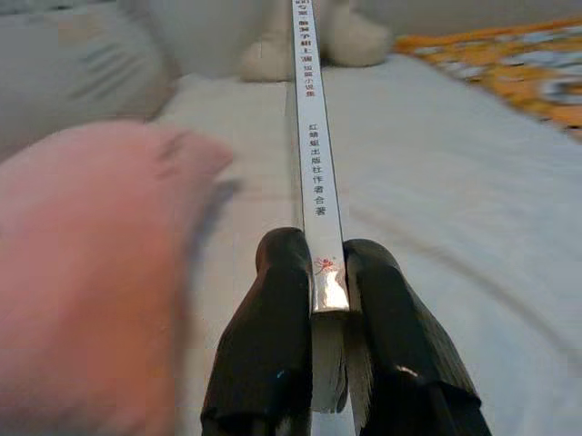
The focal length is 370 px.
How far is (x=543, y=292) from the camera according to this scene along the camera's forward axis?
13.89 inches

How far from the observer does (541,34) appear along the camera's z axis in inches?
44.77

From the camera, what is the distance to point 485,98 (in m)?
0.802

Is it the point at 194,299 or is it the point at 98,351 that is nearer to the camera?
the point at 98,351

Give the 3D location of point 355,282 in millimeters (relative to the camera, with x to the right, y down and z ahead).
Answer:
(13, 13, 79)

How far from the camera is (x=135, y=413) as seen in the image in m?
0.242

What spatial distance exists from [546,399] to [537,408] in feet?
0.038

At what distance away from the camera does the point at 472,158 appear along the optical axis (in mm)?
580

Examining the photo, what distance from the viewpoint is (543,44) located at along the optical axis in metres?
1.042

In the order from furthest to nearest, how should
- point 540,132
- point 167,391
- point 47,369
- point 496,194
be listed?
point 540,132 → point 496,194 → point 167,391 → point 47,369

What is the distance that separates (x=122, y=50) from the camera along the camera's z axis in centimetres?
84.4

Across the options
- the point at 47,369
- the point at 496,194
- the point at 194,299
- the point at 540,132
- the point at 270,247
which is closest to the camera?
the point at 270,247

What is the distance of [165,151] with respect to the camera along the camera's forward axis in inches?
15.97

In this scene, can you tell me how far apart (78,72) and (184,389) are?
1.924 ft

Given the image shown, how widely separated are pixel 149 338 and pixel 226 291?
11.6 centimetres

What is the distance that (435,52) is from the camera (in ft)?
3.770

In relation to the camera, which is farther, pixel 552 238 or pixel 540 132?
pixel 540 132

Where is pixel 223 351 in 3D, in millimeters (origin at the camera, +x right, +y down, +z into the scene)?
(-12, 22, 63)

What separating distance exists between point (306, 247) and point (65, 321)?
22.3cm

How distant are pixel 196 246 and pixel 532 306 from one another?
356 mm

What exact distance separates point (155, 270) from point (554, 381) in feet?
1.083

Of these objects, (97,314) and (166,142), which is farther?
(166,142)

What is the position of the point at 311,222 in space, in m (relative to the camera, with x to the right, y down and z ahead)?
(0.005, 0.001, 0.099)
